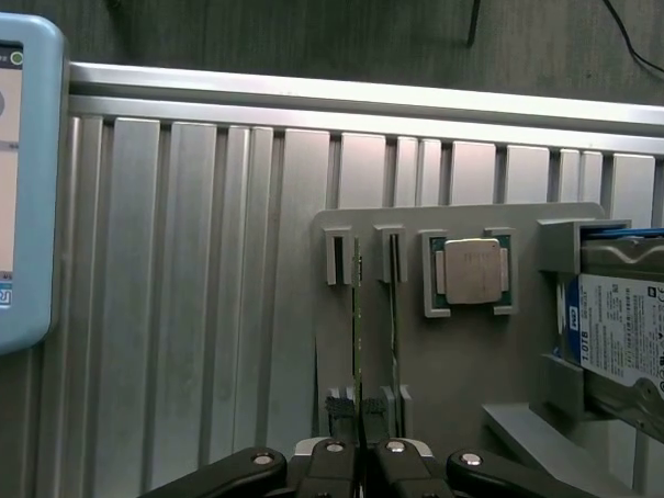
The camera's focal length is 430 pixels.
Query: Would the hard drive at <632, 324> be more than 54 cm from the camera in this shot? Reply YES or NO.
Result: NO
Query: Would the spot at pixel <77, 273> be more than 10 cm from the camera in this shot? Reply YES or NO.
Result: YES
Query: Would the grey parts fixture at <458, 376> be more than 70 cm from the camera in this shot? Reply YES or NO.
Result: NO
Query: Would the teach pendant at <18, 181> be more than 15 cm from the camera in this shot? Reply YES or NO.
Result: YES
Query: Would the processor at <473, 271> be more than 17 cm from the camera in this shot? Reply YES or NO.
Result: YES
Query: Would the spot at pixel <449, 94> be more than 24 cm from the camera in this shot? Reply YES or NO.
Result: YES
